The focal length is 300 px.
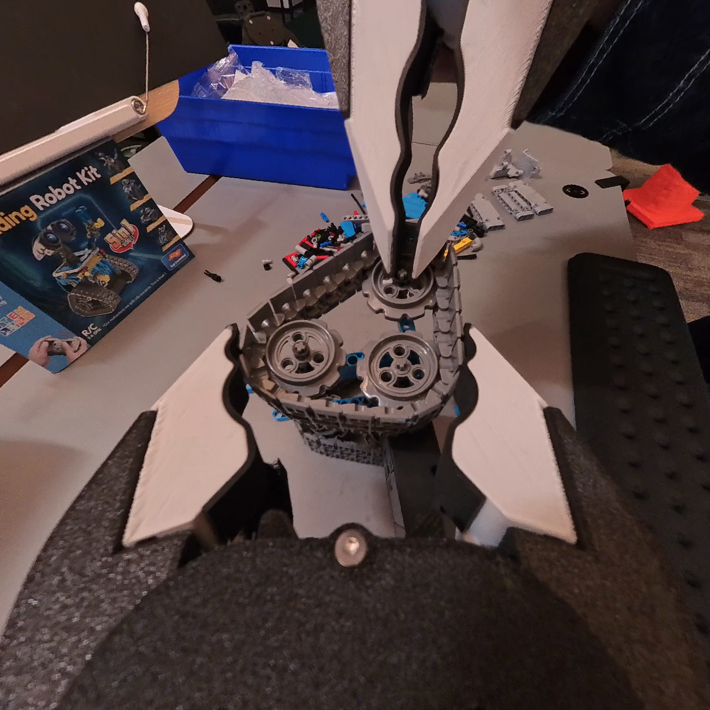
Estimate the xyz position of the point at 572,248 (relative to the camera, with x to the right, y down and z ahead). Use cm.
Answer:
(26.8, -13.1, 36.7)

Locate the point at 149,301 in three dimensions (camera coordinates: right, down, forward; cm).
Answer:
(-22.7, -5.9, 32.9)

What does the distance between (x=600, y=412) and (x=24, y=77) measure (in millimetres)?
513

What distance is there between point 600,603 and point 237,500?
6.9 centimetres

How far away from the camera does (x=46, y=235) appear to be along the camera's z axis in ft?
0.810

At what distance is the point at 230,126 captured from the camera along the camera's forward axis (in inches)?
15.37

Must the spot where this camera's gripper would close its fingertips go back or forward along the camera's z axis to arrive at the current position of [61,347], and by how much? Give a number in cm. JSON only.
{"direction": "forward", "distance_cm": 12.4}

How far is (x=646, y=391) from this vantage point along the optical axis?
24.5 cm

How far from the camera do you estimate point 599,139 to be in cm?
21.2

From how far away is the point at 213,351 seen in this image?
0.363ft

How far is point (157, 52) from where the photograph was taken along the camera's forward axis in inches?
11.31

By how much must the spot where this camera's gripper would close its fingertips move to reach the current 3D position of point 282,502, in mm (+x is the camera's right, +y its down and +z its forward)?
(-53, 124, 67)

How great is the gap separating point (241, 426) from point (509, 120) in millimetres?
132

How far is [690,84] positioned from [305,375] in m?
0.274

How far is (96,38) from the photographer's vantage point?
251 mm

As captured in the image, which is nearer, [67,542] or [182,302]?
[67,542]

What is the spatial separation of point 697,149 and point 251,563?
1.105 feet

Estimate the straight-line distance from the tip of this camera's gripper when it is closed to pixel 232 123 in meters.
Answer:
0.402

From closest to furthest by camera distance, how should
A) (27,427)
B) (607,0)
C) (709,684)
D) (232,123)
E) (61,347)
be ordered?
(709,684) → (607,0) → (27,427) → (61,347) → (232,123)

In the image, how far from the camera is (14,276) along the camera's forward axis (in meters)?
0.237

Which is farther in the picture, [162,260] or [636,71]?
[162,260]

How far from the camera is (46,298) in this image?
25.8 centimetres

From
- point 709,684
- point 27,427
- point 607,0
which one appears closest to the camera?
point 709,684

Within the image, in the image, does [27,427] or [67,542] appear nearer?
[67,542]

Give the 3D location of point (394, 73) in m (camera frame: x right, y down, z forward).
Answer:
(0.014, -0.100, 0.106)

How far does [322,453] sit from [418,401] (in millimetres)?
141

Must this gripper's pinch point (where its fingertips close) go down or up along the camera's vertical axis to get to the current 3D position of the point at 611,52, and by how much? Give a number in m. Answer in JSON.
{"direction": "up", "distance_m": 0.154}
